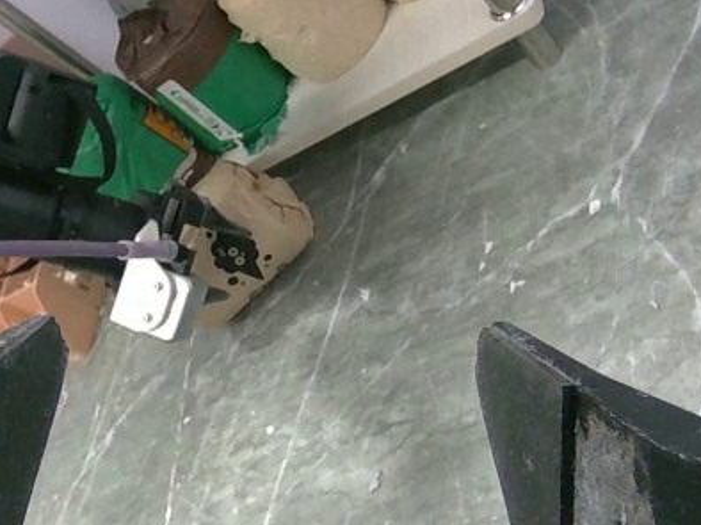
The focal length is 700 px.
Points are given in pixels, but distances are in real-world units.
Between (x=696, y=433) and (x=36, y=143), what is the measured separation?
39.9 centimetres

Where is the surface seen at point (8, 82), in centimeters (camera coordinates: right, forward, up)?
(-20.4, 39.9, 10.7)

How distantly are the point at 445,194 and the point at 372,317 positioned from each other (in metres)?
0.114

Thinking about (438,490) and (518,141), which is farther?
(518,141)

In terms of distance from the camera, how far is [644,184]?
46.3 centimetres

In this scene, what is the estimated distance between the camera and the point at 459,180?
564 mm

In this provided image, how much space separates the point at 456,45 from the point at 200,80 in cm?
22.1

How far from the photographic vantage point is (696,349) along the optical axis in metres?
0.398

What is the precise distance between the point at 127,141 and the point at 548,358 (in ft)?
1.827

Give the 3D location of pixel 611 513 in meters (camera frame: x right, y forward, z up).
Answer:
(0.034, 0.095, -0.033)

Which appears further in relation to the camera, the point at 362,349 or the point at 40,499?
the point at 40,499

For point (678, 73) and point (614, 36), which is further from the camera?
point (614, 36)

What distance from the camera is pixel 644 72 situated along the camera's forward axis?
0.500 m

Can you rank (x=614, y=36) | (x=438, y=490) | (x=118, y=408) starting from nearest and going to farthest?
(x=438, y=490) < (x=614, y=36) < (x=118, y=408)

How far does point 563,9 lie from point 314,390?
1.209ft

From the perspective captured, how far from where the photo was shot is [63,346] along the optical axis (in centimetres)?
14.4

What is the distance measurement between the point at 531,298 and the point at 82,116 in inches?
12.38

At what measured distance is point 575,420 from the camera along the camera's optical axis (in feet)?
0.345

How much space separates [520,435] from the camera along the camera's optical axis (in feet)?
0.420

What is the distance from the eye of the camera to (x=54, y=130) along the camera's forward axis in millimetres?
408

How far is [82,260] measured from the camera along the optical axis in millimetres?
446

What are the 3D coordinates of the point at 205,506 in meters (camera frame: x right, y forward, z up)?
(-0.121, 0.577, -0.203)

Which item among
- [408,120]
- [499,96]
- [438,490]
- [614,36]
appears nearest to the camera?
[438,490]
